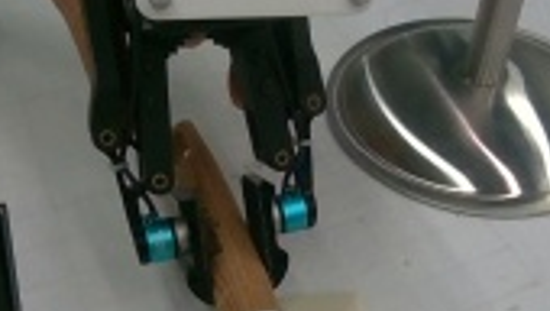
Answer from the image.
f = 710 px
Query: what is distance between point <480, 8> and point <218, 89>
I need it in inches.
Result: Around 5.2 in
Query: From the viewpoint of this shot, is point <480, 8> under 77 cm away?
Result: Yes
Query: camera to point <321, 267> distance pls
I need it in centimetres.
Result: Around 28.0 cm
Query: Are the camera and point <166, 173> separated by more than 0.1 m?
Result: Yes
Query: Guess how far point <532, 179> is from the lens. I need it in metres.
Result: Around 0.306 m
